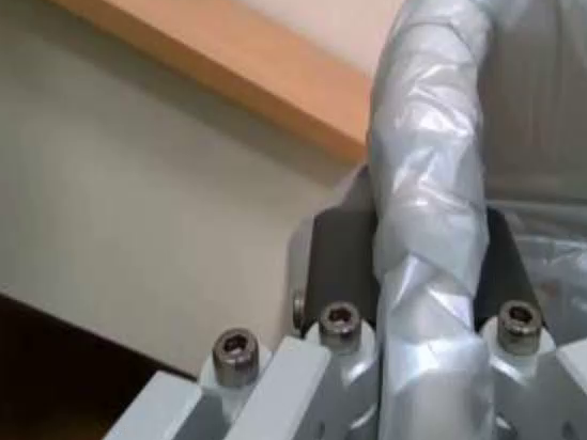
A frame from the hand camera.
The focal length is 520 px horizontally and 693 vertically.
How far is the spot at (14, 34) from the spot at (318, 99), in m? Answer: approx 0.180 m
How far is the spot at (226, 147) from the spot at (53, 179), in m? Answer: approx 0.105 m
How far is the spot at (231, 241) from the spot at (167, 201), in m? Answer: approx 0.044 m
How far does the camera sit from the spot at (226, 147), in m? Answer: Somewhere near 0.327 m.
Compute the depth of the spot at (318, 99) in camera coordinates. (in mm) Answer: 355 mm.
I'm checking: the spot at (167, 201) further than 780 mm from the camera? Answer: No.
